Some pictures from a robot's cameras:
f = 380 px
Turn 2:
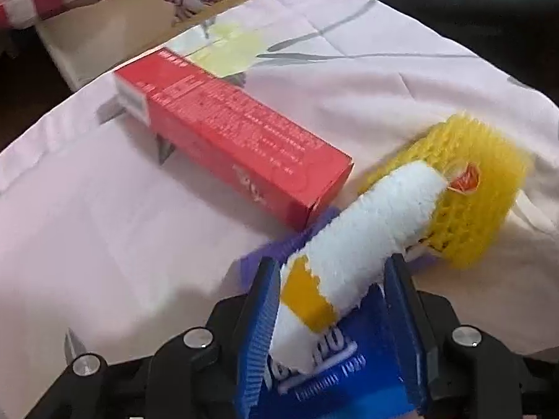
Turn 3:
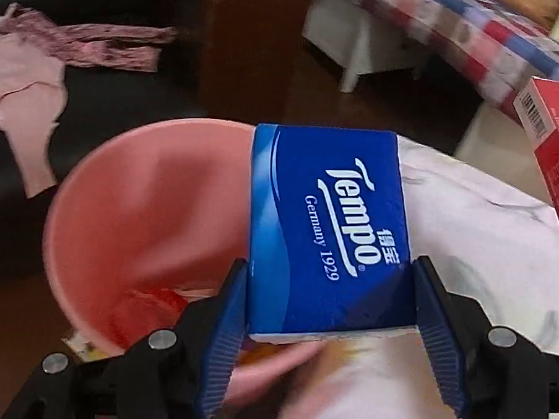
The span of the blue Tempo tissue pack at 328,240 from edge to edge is 5.0 centimeters.
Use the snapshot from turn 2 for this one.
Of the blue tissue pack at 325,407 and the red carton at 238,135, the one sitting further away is the red carton.
